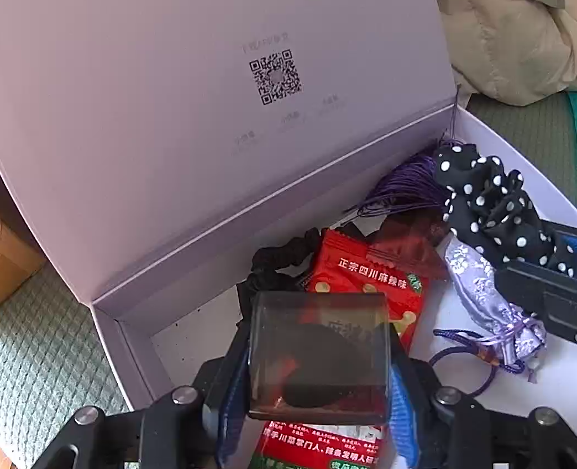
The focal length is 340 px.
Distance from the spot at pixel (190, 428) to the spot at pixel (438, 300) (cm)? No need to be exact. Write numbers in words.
fifteen centimetres

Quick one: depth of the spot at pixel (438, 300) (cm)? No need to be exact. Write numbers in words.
seventeen centimetres

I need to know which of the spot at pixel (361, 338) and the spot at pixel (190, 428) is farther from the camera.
the spot at pixel (361, 338)

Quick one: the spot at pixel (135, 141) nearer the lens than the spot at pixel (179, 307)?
yes

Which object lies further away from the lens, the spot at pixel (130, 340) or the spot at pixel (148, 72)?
the spot at pixel (130, 340)

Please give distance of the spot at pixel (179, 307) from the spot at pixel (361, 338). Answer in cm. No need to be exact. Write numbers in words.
ten centimetres

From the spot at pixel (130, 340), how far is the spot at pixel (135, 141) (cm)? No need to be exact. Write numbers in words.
nine centimetres

